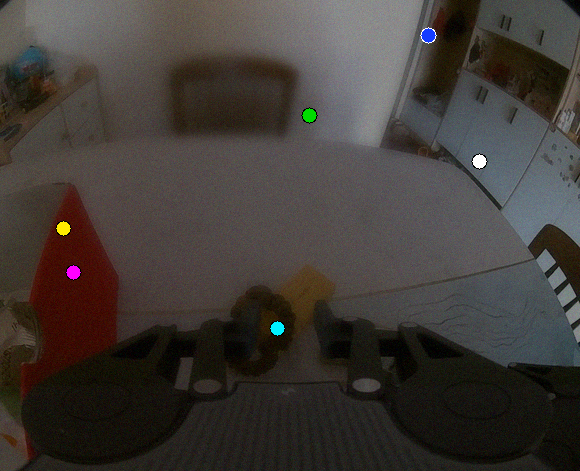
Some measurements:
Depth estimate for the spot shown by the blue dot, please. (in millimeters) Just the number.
1538
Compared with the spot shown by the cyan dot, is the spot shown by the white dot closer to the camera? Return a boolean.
false
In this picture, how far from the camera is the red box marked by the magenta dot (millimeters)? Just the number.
109
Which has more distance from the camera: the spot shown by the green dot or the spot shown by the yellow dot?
spot shown by the green dot
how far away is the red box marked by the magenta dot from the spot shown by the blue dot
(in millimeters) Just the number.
2614
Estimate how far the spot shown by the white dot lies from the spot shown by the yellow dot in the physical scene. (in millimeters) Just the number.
2072
